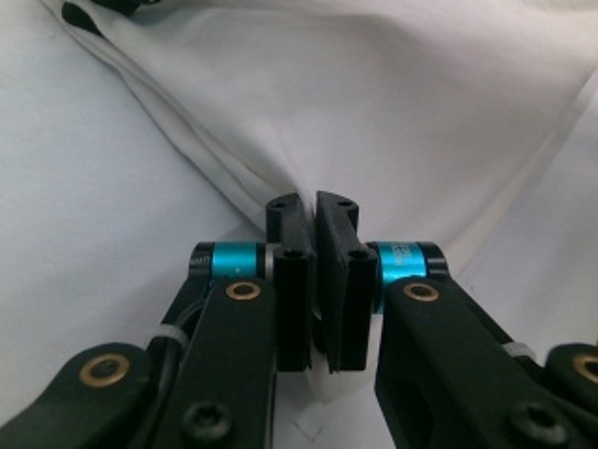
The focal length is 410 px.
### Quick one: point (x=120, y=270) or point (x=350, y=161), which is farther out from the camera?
My answer is point (x=350, y=161).

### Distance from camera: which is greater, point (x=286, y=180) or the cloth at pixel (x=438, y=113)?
The cloth at pixel (x=438, y=113) is the farther one.

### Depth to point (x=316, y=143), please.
Looks like 5.1 inches.

